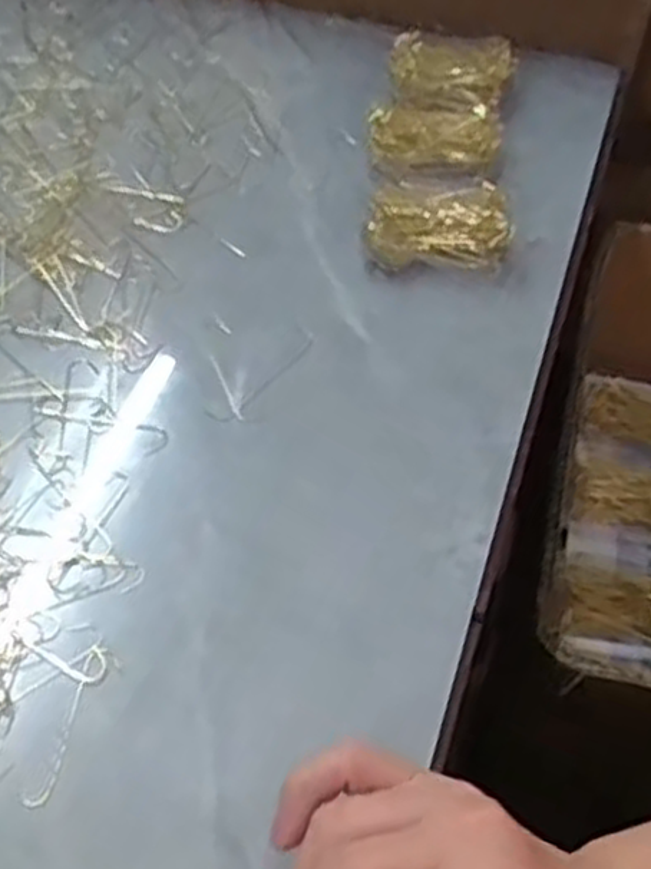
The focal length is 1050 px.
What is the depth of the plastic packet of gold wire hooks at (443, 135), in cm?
59.6
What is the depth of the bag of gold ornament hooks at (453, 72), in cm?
64.6
